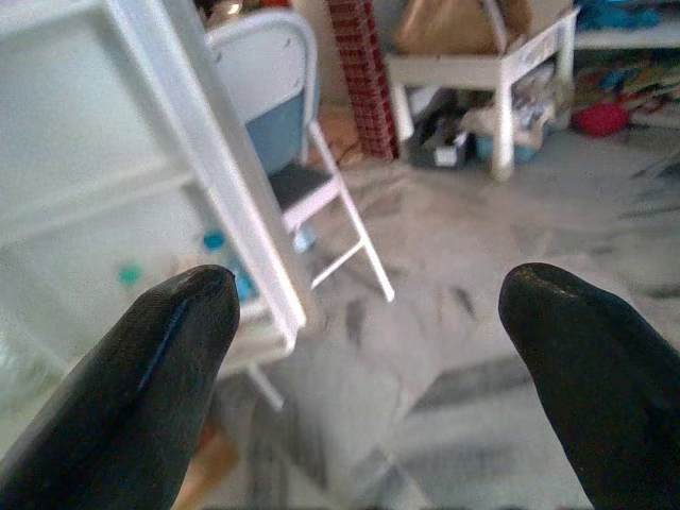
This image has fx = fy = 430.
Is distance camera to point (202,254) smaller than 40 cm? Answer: nope
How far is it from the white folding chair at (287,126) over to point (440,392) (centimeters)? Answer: Around 65.0 cm.
